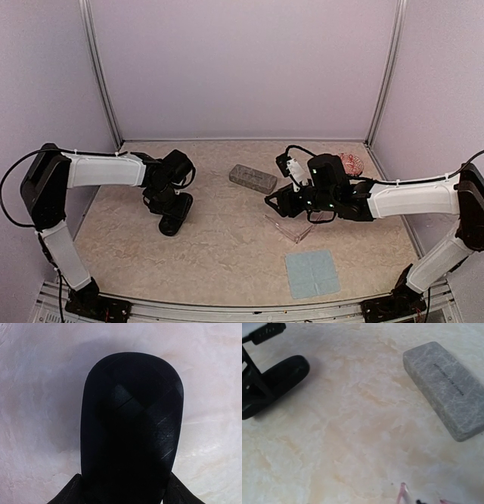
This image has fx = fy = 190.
The range from the camera to the grey case @ <446, 387> is 9.5 inches.
From the lens, point <372, 490> is about 8.9 inches away.
Comparing point <434, 388> and the black case @ <280, 376>, the smaller distance from the camera belongs to point <434, 388>.
